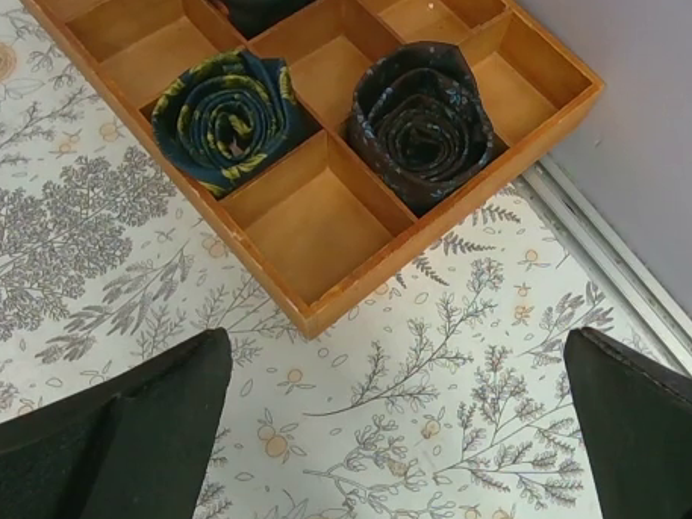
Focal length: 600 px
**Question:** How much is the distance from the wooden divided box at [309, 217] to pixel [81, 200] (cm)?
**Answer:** about 15.1 centimetres

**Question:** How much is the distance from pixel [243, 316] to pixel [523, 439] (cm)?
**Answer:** about 19.0 centimetres

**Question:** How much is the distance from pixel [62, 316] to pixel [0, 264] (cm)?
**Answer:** about 5.5 centimetres

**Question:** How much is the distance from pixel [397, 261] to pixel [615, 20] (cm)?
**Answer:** about 20.4 centimetres

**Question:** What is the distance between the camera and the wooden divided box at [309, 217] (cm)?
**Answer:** about 40.0 centimetres

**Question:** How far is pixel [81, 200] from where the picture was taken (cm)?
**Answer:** about 40.7 centimetres

